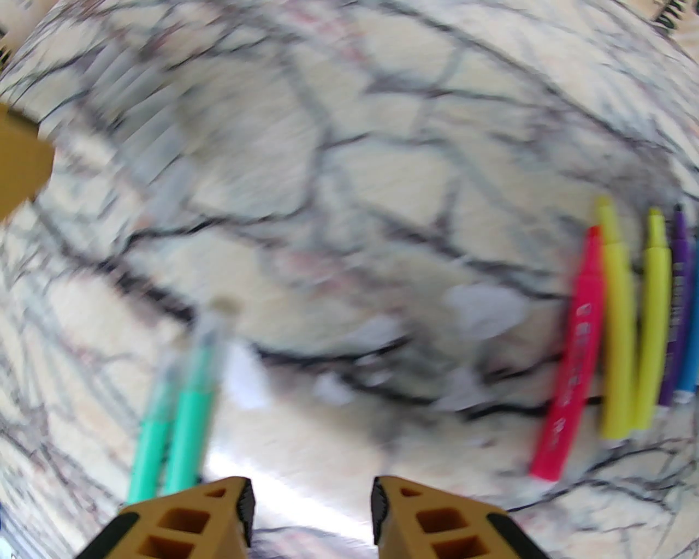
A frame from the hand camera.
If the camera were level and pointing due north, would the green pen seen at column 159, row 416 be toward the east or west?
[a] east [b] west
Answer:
b
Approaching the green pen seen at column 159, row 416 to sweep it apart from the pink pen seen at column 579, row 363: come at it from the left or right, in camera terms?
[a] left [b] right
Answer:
b
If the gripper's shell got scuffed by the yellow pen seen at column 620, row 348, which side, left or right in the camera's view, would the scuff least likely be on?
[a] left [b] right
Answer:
a
